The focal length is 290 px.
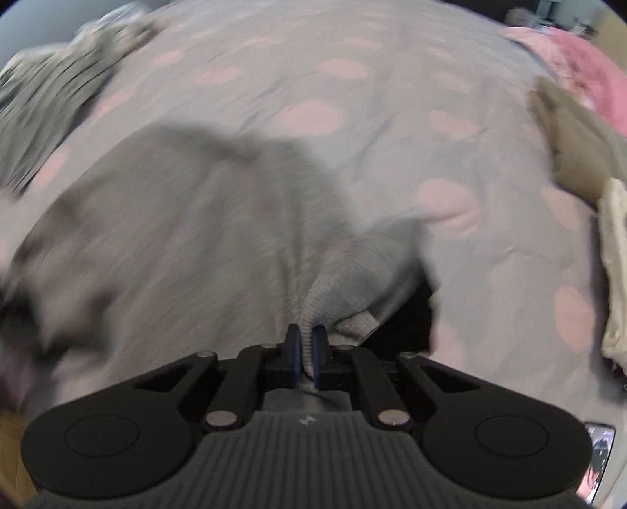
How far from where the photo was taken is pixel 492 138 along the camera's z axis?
1.007ft

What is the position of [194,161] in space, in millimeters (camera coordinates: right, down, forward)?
(-98, -82, 217)

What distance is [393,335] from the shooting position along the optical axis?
169 millimetres

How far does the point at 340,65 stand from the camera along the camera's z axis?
36.7 cm

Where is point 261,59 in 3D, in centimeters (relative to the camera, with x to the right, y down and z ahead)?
(-8.1, -31.6, 37.2)

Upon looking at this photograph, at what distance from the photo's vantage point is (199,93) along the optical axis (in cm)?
32.5

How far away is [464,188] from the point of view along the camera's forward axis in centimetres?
26.0

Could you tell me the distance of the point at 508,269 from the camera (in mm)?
220

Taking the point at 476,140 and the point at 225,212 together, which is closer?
the point at 225,212

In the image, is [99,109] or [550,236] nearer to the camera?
[550,236]

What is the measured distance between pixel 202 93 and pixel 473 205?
360mm

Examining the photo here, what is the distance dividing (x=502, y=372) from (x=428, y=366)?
0.159 metres

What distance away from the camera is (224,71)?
35.4 cm

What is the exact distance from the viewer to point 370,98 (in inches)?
12.71

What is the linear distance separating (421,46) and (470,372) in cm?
60.6

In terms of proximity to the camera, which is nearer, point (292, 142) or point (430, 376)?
point (430, 376)

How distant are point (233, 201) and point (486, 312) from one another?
0.709 ft

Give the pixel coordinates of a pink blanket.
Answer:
[580,75]
